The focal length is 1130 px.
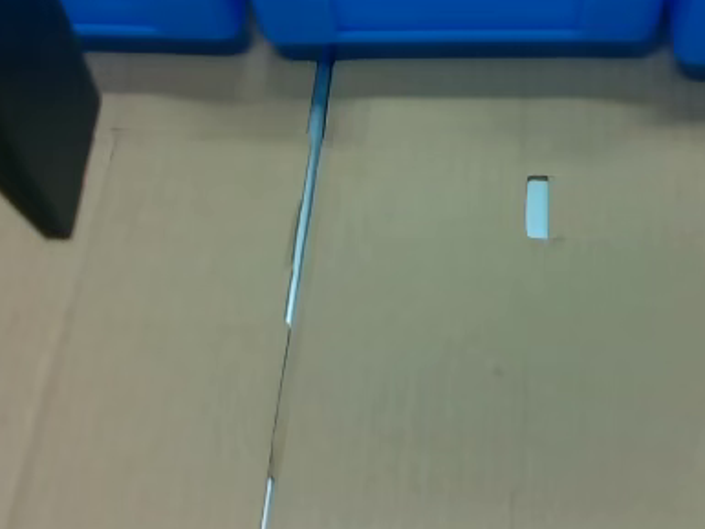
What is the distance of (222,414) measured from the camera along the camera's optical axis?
14.31 inches

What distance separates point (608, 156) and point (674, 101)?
1.46 inches

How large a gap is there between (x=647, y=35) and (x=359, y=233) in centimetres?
13.1

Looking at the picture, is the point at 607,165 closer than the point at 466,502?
No

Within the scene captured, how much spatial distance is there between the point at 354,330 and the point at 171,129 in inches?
4.45

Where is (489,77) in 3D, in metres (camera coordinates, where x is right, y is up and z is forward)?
(0.053, 0.072, 0.431)

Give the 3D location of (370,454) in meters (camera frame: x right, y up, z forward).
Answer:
(0.006, -0.059, 0.352)

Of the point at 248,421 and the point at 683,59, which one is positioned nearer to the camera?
the point at 248,421

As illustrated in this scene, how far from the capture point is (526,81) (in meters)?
0.43

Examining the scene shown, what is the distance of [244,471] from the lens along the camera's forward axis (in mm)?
353

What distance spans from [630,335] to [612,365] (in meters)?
0.01

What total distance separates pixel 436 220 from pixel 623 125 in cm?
8.1

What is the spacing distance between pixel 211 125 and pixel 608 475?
195 millimetres

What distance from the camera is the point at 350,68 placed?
1.438 feet

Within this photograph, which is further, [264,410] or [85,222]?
[85,222]

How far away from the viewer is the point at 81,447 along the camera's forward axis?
362mm

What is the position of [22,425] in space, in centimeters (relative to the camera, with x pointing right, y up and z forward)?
(-10.2, -5.0, 36.8)

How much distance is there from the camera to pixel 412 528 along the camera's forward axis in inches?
13.31

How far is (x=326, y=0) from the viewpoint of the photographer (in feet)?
1.31

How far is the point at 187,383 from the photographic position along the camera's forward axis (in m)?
0.37

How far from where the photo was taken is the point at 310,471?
0.35m
